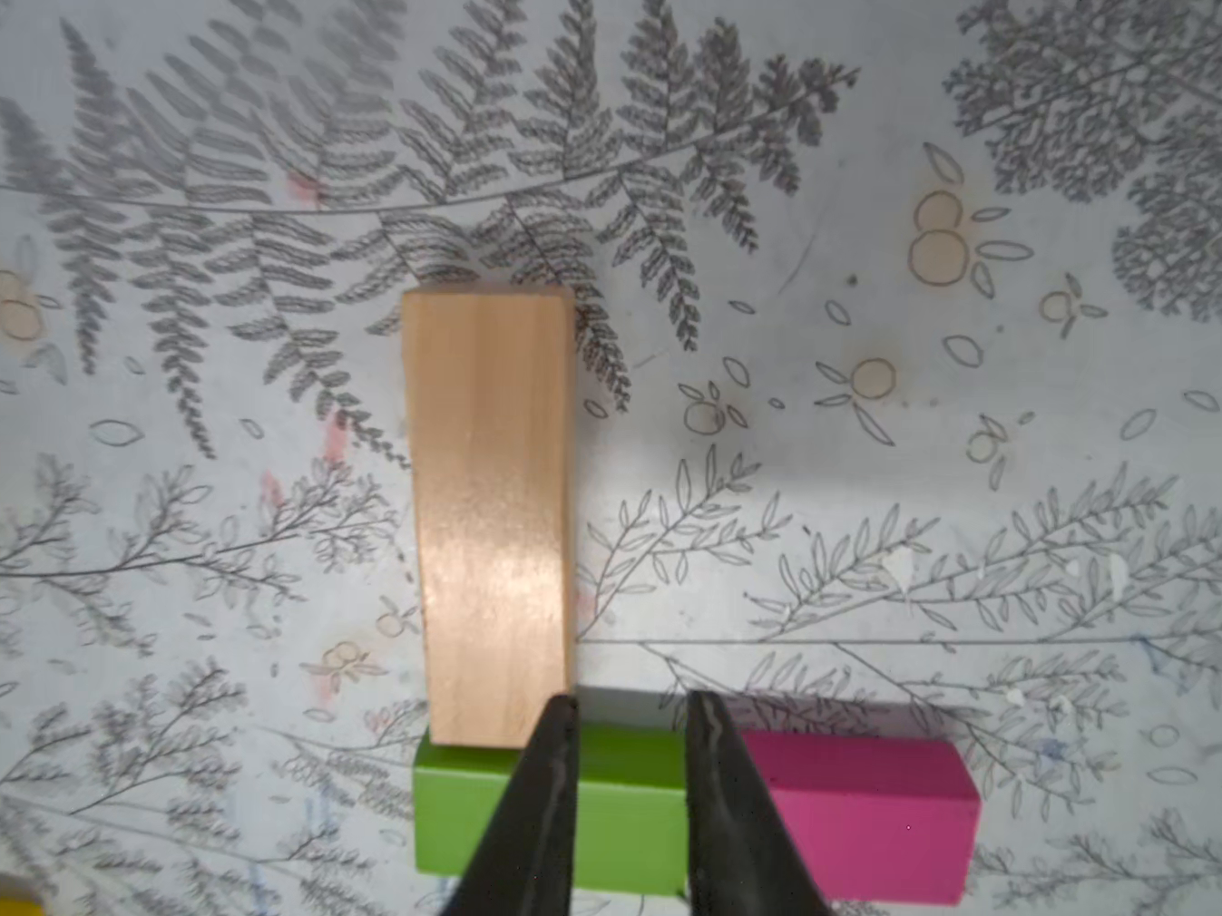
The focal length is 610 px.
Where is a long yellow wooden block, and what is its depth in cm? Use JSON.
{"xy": [485, 343], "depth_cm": 10.7}
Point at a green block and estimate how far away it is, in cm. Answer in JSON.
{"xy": [630, 838], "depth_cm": 13.2}
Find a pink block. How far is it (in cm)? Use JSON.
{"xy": [878, 800], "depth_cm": 12.8}
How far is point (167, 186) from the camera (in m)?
0.117
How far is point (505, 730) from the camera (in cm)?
12.7
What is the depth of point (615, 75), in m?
0.110
